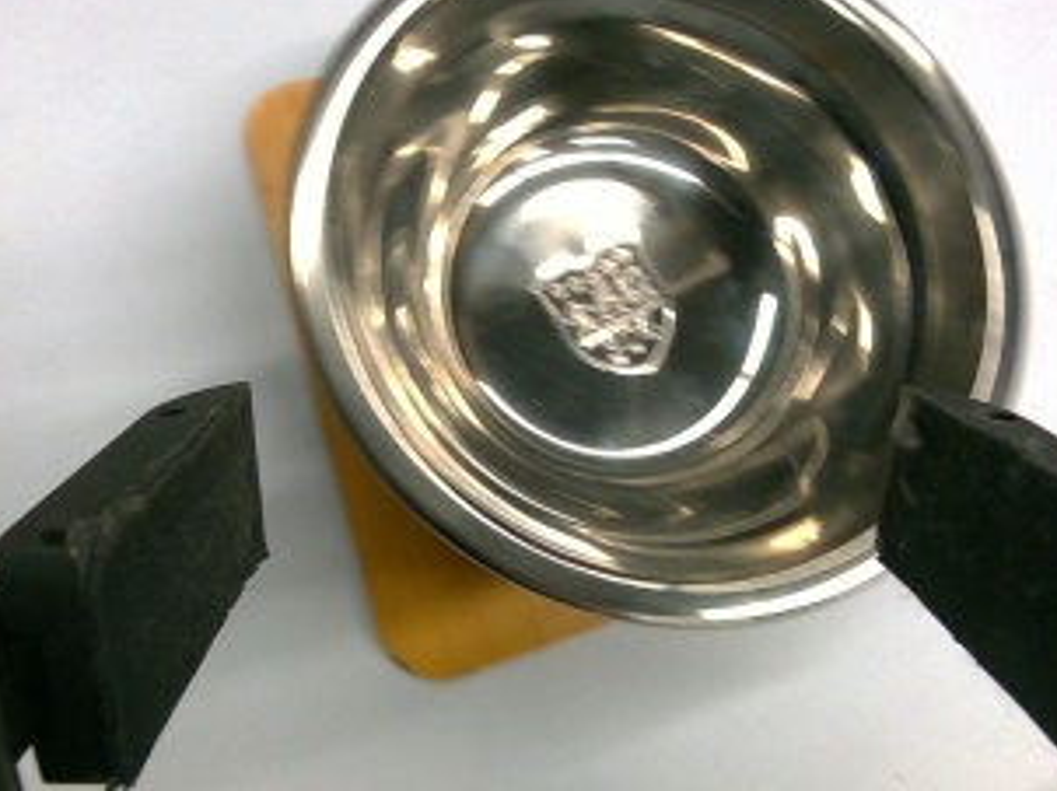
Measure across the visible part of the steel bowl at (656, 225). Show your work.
Real span ≈ 13.1 cm
Edges: (299, 287), (1013, 287)
Span in the image = 1013 - 299 = 714 px
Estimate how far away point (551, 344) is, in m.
0.176
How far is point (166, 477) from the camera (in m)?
0.073
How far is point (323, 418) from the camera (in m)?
0.168
